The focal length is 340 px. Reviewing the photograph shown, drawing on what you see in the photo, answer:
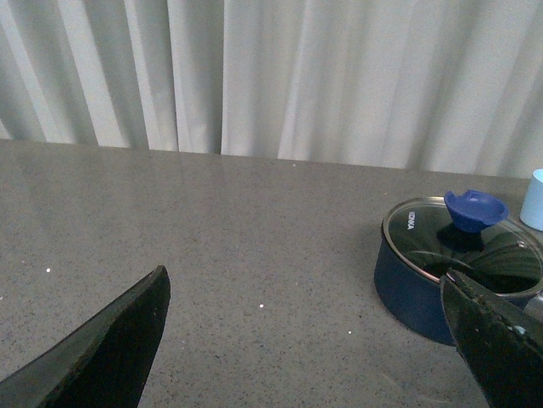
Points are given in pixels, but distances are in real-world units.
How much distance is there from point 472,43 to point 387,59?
0.145m

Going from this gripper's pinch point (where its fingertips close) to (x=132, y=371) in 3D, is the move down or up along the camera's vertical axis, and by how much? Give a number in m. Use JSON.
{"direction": "down", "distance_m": 0.017}

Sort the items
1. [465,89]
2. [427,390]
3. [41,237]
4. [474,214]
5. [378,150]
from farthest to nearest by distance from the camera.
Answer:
[378,150] > [465,89] > [41,237] > [474,214] > [427,390]

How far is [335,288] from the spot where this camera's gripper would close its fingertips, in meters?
0.341

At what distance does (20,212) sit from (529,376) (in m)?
0.692

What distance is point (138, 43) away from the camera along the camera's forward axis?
62.7cm

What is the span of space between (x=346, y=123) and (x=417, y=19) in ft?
0.720

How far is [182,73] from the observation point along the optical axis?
0.649m

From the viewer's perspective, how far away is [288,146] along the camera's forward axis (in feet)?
2.429

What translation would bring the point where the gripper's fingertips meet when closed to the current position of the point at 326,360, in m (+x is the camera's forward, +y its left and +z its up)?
(0.239, -0.047, -0.132)

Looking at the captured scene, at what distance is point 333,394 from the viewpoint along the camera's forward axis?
1.024 ft

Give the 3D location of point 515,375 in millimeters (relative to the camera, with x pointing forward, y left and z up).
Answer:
(74, -54, -37)

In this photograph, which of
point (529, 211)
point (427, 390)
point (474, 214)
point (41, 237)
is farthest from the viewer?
point (529, 211)

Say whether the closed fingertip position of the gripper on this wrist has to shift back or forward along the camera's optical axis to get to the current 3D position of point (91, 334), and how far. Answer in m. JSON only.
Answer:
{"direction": "back", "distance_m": 0.032}

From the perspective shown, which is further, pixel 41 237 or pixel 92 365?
pixel 41 237

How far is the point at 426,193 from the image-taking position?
2.107ft

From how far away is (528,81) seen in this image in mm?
611

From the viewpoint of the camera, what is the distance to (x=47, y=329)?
371 millimetres

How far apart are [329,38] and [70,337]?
0.669m

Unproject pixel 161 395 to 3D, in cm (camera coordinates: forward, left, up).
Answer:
(30.8, 10.0, -17.1)

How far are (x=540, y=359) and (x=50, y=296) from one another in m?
0.479

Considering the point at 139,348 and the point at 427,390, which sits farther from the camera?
the point at 427,390

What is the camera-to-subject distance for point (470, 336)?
8.7 cm

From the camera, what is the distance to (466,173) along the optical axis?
2.362 ft

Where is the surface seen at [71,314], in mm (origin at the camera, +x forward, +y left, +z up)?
(387, 230, -121)

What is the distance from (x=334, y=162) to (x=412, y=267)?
455 millimetres

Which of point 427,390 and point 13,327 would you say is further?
point 13,327
